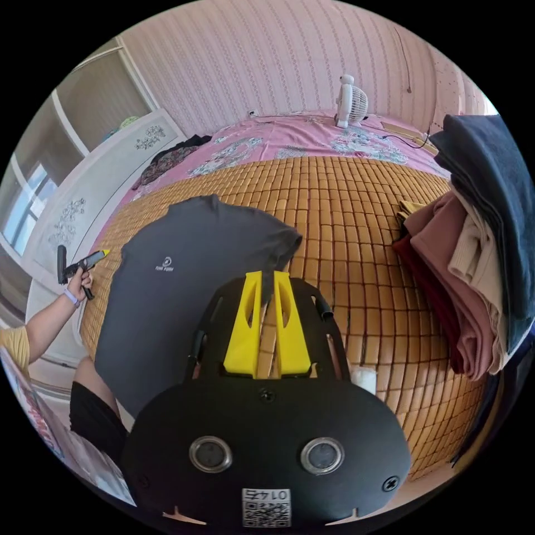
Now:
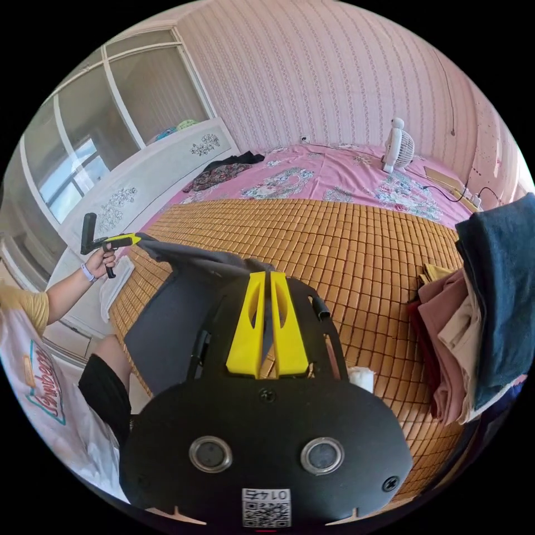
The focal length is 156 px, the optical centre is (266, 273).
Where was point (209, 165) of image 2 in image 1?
[156, 156]
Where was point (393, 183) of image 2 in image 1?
[350, 135]
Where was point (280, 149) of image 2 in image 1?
[227, 127]
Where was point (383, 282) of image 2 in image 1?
[357, 226]
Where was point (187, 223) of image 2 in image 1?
[136, 217]
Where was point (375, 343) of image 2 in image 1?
[365, 296]
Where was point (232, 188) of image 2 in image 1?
[179, 171]
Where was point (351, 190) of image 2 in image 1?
[304, 146]
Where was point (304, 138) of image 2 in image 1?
[252, 112]
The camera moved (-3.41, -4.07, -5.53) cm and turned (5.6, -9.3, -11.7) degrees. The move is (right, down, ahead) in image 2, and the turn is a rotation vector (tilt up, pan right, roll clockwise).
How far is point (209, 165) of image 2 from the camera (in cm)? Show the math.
Same point in image 1: (156, 156)
Lens distortion: too large to triangulate
Estimated depth ≈ 103.3 cm
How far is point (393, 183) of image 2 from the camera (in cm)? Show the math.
Same point in image 1: (350, 135)
Lens distortion: too large to triangulate
Estimated depth ≈ 44.7 cm
